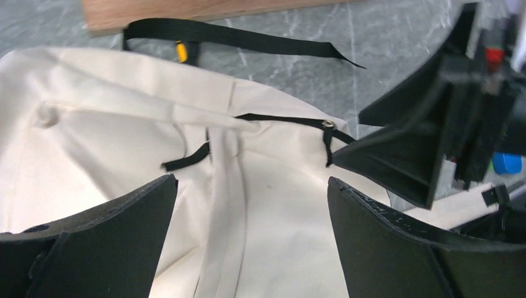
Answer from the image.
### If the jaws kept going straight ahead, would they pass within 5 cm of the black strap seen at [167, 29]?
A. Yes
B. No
B.

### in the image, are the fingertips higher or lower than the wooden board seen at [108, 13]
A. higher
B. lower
B.

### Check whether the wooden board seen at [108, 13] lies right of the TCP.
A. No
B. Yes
A.

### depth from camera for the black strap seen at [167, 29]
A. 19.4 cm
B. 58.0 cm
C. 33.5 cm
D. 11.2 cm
C.

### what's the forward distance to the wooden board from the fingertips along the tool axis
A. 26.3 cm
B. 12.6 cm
A.

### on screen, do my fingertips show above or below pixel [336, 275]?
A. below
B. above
B.

